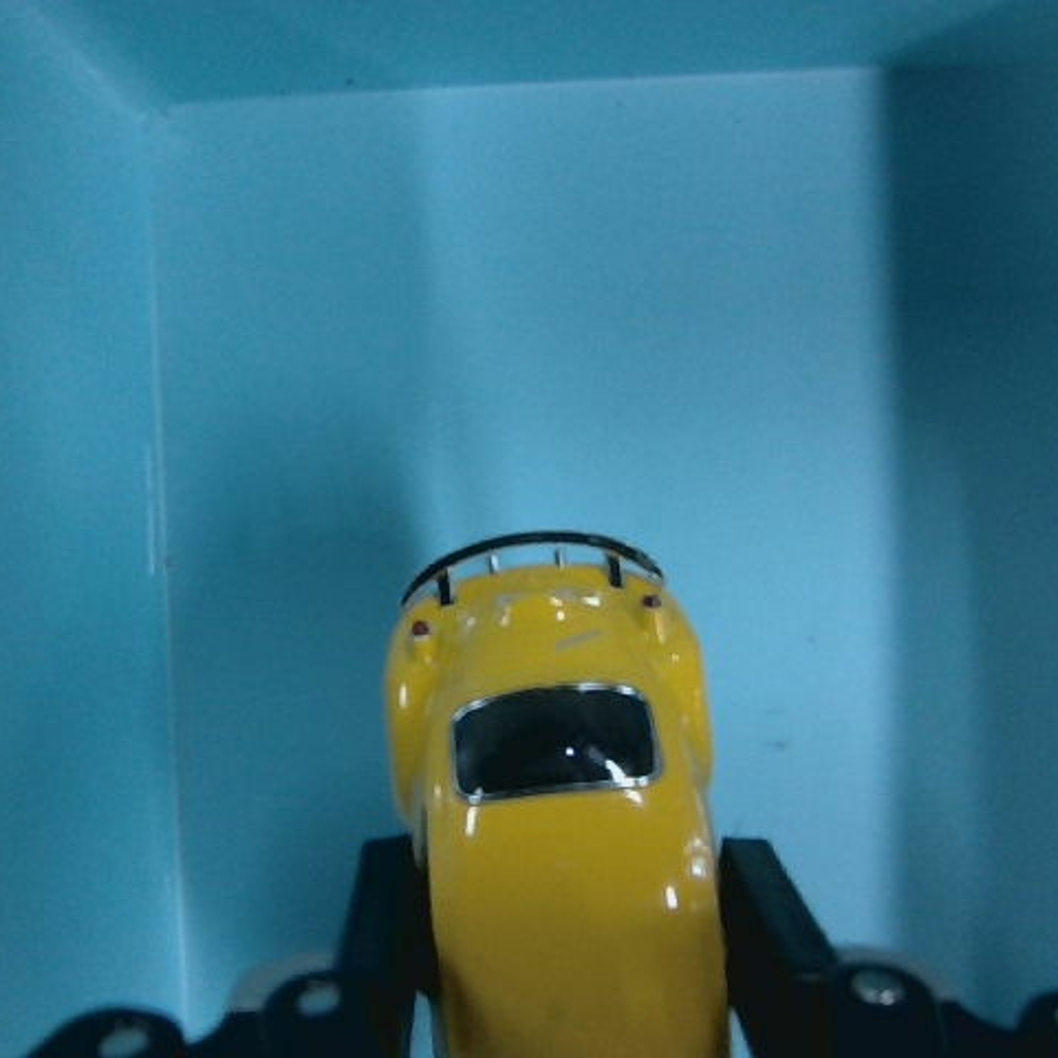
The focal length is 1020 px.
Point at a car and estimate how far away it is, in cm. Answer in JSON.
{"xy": [545, 673], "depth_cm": 13.3}
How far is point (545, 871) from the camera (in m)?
0.123
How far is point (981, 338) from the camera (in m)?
0.214
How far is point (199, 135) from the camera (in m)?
0.220
